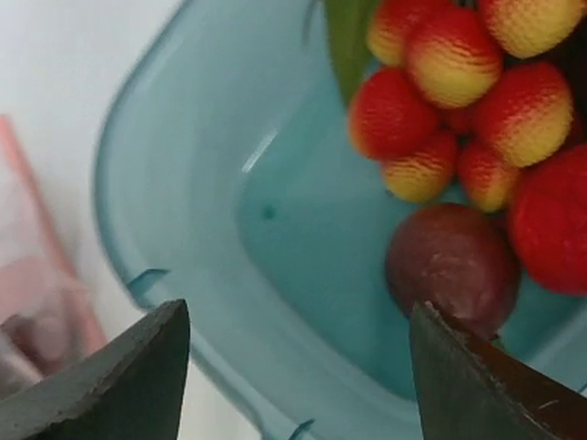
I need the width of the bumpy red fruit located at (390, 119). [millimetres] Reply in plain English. The bumpy red fruit located at (390, 119) measures 35 mm across.
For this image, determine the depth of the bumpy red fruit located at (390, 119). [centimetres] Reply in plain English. The bumpy red fruit located at (390, 119) lies at roughly 25.3 cm from the camera.
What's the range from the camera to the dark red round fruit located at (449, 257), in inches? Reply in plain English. The distance from the camera to the dark red round fruit located at (449, 257) is 9.9 in.
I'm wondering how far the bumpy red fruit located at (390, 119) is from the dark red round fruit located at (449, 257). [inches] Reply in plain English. The vector from the dark red round fruit located at (449, 257) to the bumpy red fruit located at (390, 119) has a length of 2.6 in.
